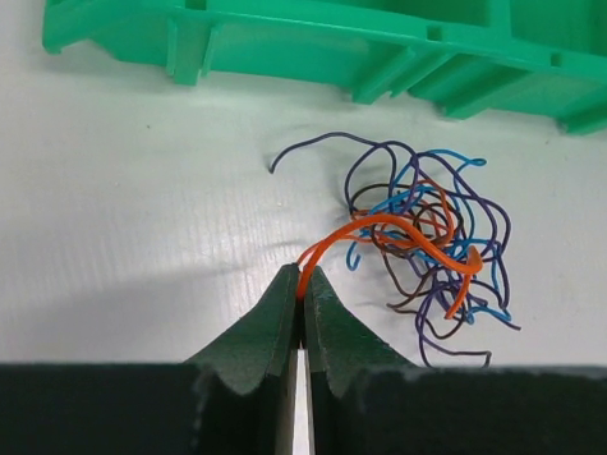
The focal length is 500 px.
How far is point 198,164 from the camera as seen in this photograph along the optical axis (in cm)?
23.6

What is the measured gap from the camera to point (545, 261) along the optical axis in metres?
0.296

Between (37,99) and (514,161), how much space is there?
0.255m

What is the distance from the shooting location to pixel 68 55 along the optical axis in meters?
0.222

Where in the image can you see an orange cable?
[422, 238]

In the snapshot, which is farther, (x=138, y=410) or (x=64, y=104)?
(x=64, y=104)

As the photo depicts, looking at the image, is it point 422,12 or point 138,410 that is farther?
point 422,12

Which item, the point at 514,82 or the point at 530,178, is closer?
the point at 514,82

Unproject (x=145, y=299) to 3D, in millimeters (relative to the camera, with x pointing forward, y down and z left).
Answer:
(223, 32, 70)

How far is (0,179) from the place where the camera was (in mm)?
209

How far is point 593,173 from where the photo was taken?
315 mm

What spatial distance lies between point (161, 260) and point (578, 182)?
0.833 feet

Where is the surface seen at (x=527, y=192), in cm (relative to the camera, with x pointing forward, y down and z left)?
(29.7, -2.1, -13.3)

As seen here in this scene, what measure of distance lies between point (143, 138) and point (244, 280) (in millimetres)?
80

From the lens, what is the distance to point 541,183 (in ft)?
0.986

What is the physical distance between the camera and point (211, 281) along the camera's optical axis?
9.18 inches

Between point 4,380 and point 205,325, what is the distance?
202 mm

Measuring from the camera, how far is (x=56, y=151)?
21.7cm
